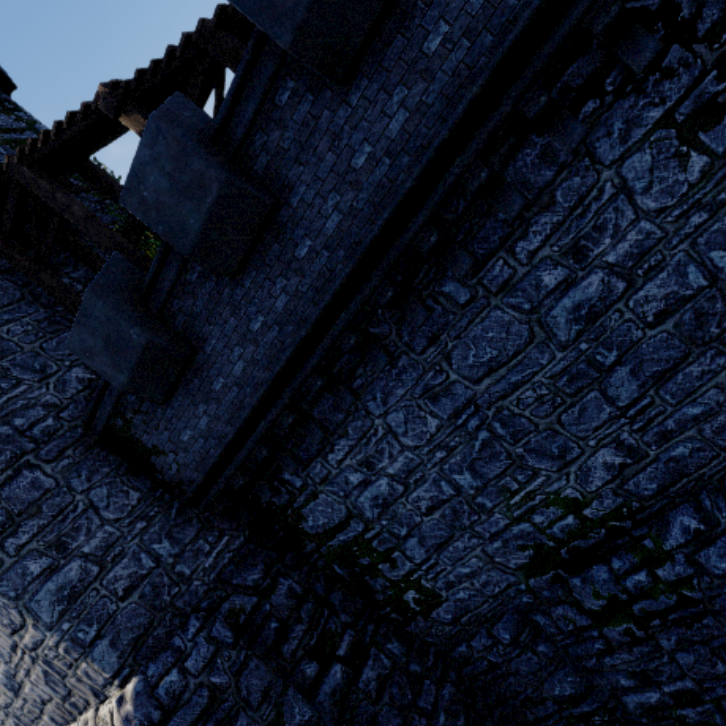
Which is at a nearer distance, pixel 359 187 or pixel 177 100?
pixel 359 187

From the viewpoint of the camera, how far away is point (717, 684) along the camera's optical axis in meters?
7.75

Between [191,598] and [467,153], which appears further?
[191,598]

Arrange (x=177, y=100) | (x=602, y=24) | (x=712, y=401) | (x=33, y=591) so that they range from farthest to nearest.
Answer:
(x=33, y=591) > (x=177, y=100) > (x=712, y=401) > (x=602, y=24)

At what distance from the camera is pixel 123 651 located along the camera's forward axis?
8467 millimetres

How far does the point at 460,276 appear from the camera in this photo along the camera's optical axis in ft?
22.5

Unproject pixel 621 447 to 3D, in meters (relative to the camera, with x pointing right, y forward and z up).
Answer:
(3.90, 7.41, -1.27)

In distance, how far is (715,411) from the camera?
6.73 metres

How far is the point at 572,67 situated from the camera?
18.4 feet

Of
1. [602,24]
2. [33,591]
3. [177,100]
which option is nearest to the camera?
[602,24]

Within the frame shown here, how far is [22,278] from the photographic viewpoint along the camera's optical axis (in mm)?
11881

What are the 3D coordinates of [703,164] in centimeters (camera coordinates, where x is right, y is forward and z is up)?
(391, 559, 227)

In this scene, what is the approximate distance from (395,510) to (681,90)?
7.57 meters

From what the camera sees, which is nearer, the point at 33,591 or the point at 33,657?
the point at 33,591

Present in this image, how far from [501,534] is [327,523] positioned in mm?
3389

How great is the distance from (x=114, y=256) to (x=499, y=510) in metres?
7.92

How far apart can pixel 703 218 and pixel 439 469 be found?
5.30 meters

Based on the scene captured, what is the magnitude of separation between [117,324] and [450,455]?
5.74 metres

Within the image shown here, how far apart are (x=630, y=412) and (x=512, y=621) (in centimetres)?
492

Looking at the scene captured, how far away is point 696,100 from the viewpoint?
5.36 meters

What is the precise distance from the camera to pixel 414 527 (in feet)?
30.9

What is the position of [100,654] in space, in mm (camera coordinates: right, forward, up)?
(-4199, 8358, -4683)

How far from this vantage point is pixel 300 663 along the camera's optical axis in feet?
30.0
